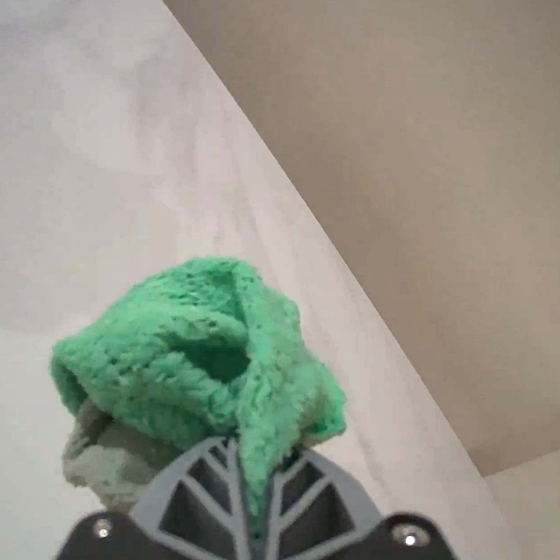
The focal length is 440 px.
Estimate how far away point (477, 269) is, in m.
0.859
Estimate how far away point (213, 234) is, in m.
0.404
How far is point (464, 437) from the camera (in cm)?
105.2
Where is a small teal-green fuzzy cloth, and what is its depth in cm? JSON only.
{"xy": [193, 370], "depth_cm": 10.3}
